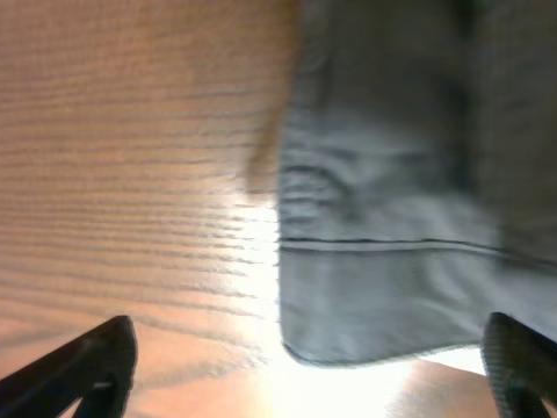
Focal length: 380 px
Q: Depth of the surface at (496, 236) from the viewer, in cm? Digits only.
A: 11.2
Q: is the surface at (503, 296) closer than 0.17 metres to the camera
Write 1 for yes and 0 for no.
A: 1
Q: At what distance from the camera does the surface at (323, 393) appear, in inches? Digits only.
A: 6.2
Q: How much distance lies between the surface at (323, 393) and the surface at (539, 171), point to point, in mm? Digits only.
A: 118
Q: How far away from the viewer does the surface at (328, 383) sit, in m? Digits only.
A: 0.154
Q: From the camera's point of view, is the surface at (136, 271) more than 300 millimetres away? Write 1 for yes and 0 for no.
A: 0
